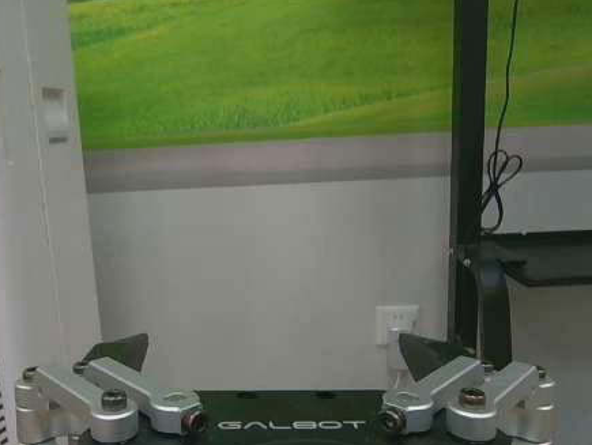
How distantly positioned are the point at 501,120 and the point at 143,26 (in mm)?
674

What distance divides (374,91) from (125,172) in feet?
1.643

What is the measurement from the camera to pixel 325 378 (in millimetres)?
1128

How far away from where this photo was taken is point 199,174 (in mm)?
1036

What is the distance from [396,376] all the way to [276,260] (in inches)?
13.35

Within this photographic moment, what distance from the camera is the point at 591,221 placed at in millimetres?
1071

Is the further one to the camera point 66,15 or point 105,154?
point 105,154

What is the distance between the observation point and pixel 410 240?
3.515 ft

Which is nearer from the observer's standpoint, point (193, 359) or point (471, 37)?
point (471, 37)

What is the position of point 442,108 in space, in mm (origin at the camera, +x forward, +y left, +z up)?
(1018, -269, 211)

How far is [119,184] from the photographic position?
1037 millimetres

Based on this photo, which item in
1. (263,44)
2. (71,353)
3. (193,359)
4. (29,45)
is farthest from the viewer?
(193,359)

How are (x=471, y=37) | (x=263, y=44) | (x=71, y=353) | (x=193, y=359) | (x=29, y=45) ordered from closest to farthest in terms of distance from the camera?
1. (x=29, y=45)
2. (x=71, y=353)
3. (x=471, y=37)
4. (x=263, y=44)
5. (x=193, y=359)

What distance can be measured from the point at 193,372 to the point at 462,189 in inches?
25.57

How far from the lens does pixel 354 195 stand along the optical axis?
105.0 centimetres

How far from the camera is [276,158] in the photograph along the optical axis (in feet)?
3.388

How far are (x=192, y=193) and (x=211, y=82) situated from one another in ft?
0.712

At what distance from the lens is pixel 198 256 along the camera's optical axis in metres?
1.071

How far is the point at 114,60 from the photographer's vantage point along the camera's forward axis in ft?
3.241

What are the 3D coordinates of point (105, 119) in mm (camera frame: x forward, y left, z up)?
(1010, 369, 200)

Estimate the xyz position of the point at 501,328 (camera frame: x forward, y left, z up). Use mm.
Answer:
(819, -301, -157)

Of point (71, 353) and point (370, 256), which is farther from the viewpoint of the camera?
point (370, 256)

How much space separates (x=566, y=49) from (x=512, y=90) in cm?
11.4
